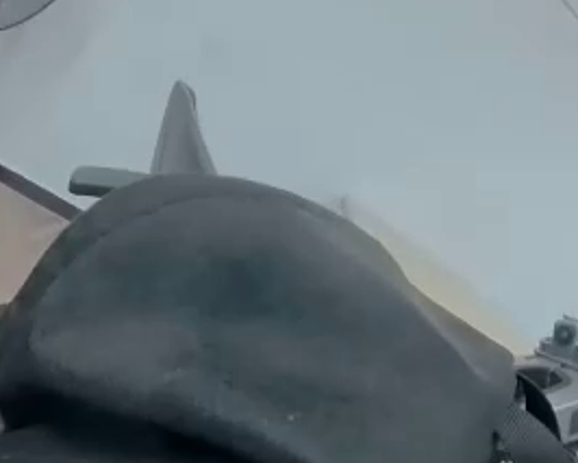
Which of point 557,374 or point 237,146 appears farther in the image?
point 237,146

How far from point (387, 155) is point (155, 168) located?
91.9 cm

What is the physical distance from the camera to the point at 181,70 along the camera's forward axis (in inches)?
56.40

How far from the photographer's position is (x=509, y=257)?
4.794ft

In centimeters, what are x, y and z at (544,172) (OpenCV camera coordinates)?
(119.9, -37.9, 133.7)

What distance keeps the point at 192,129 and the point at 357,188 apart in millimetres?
867

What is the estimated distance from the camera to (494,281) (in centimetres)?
150.5

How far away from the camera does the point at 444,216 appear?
145.8cm

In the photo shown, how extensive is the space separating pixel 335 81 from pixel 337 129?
0.194 metres

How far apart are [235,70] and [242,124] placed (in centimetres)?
22.0

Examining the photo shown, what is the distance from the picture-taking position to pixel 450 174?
140.9 cm

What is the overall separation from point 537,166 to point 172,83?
1.665 metres

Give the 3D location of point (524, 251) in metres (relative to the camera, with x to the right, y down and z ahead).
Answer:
(1.211, 0.035, 1.443)

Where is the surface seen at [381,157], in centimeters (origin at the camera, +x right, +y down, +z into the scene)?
(38.0, -33.3, 143.4)

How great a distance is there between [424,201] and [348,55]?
700 millimetres

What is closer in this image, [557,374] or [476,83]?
[557,374]

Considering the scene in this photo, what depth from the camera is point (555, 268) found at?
144.0cm

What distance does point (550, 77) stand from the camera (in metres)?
1.233

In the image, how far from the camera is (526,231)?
1417mm

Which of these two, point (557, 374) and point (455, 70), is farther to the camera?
point (455, 70)

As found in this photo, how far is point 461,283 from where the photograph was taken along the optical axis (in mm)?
1397
